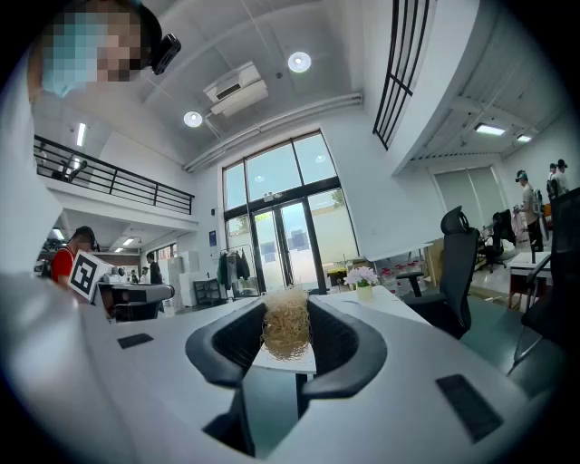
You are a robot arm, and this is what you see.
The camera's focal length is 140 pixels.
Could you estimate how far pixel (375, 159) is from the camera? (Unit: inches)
approx. 105.7 in
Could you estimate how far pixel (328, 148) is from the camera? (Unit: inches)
approx. 126.6 in
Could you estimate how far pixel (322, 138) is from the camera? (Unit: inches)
approx. 137.9 in
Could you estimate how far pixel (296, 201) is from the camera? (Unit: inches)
approx. 136.2 in
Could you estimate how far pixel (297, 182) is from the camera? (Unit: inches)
approx. 138.6 in
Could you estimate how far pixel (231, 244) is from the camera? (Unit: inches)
approx. 151.8 in
